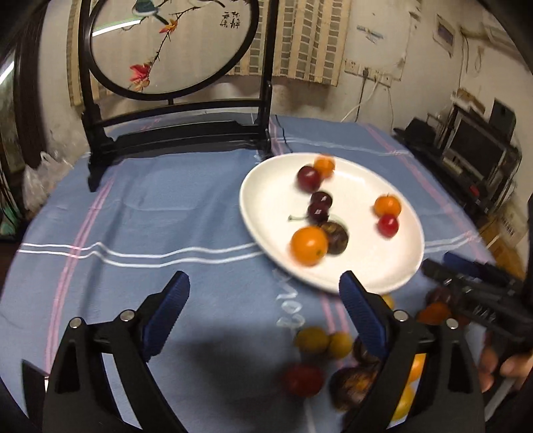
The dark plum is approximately 0.04 m in width.
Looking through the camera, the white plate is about 0.21 m away.
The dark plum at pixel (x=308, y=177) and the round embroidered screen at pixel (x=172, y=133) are 0.26 m apart.
